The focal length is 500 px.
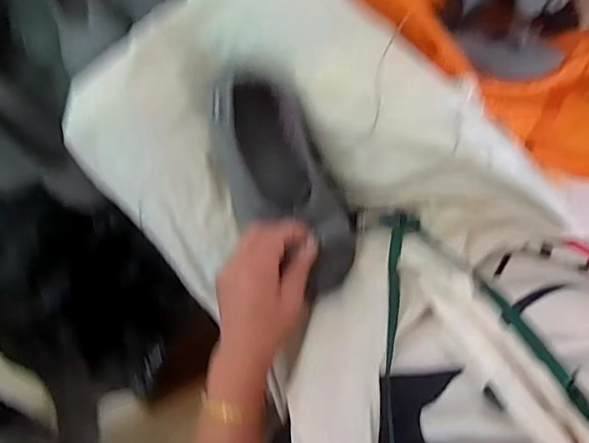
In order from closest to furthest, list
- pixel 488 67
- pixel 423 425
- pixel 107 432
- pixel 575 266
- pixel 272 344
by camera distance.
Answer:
pixel 423 425 → pixel 575 266 → pixel 272 344 → pixel 488 67 → pixel 107 432

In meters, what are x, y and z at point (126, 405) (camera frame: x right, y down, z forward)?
(-0.282, 0.308, 0.837)

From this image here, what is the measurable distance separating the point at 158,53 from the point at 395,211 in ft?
0.935

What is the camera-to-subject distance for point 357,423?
0.284 metres

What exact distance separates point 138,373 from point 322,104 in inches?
19.28

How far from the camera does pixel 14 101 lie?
2.445 ft

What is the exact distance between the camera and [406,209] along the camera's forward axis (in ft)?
1.543

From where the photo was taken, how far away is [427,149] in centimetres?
47.1

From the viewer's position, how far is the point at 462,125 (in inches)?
18.47

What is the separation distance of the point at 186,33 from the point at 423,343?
1.268 feet

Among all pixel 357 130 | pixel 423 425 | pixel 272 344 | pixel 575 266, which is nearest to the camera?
pixel 423 425

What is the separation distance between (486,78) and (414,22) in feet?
0.447

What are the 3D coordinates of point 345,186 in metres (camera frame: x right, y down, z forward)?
(0.052, -0.036, 0.504)

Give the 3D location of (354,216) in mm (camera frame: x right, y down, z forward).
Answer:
(61, -5, 512)

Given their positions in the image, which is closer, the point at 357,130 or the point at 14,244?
the point at 357,130

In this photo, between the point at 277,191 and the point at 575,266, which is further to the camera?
the point at 277,191

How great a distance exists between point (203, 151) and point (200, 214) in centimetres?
6.3

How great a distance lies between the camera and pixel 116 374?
76.7cm

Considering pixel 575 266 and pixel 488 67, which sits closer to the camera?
pixel 575 266

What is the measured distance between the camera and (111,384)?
77.2 cm

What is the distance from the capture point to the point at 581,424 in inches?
8.36

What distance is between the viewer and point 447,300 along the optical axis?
1.012 ft

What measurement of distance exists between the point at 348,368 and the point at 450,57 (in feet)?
1.822
